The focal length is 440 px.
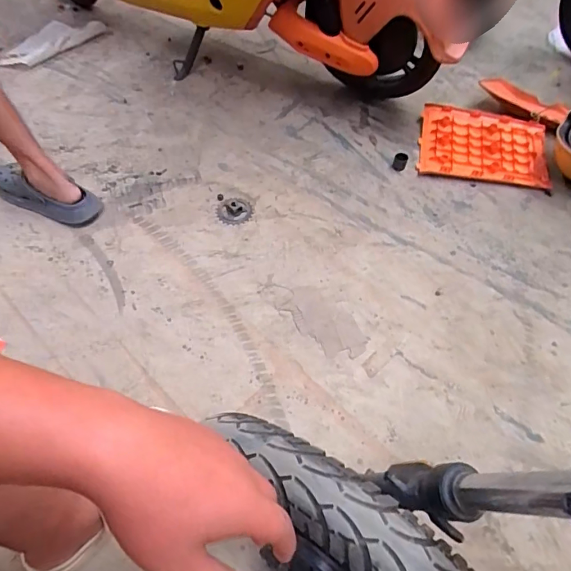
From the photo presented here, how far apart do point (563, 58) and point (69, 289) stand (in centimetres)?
163.2

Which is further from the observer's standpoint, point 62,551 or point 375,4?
point 375,4

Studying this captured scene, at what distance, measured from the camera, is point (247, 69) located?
1.389m

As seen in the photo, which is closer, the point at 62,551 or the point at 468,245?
the point at 62,551

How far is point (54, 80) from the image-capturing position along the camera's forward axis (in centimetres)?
124.9

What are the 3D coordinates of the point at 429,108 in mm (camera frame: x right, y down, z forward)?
(409, -501, 1245)

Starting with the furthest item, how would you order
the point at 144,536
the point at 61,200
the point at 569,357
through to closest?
the point at 61,200
the point at 569,357
the point at 144,536

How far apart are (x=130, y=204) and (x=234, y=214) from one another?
24.6cm

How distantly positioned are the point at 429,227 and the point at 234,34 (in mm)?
892

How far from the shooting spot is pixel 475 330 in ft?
2.841

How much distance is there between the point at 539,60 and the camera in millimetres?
1433

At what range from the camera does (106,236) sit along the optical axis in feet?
3.189

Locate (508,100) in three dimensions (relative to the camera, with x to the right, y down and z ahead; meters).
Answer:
(0.649, -0.536, 1.277)

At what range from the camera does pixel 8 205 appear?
998mm

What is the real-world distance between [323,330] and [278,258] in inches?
8.01

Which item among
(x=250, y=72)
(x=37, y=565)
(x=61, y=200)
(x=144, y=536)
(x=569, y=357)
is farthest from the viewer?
(x=250, y=72)

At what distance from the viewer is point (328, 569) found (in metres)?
0.437

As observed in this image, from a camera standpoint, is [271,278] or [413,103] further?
[413,103]

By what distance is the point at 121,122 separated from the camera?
1.197 metres

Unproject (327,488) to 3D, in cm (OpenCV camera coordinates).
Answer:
(3.3, 15.9, 34.2)

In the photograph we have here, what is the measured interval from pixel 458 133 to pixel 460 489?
1080mm

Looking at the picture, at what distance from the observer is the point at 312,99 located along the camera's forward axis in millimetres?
1283

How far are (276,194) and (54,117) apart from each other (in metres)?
0.653
